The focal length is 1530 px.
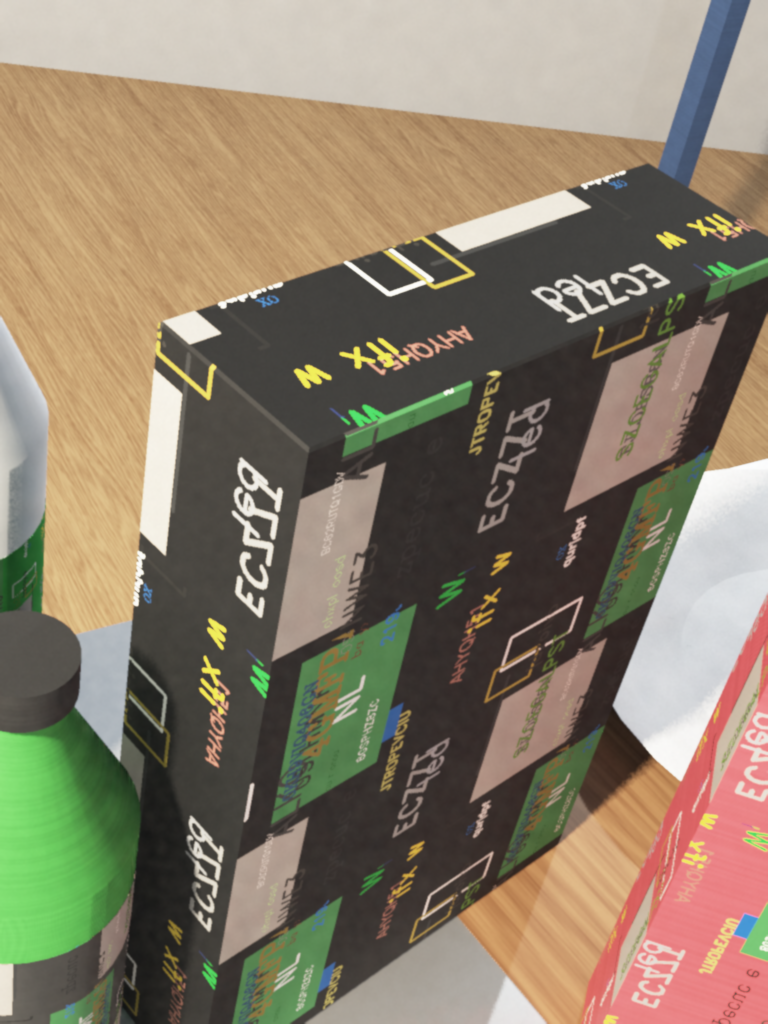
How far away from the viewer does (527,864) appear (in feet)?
2.040

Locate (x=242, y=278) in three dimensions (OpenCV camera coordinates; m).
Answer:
(-0.219, -0.362, 2.371)

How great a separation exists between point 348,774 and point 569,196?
0.601 ft

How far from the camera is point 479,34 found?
281.7 centimetres

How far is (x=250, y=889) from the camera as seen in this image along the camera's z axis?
455mm

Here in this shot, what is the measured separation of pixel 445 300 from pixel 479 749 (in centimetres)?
17.9

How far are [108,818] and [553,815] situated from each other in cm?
24.5

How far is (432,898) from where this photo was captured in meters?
0.568

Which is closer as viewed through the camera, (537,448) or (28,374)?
(537,448)

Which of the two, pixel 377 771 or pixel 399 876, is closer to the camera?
pixel 377 771

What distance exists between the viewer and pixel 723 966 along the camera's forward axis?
480 millimetres

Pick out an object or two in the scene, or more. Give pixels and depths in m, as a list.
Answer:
- box (406, 576): 0.406 m

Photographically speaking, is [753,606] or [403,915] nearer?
[403,915]

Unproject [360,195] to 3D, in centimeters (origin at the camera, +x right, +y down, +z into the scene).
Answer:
(-4.0, -54.4, 263.1)

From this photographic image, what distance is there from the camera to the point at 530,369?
1.267 ft

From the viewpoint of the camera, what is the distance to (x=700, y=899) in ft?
1.524

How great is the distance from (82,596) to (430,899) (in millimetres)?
1286

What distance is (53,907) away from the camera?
40.1cm
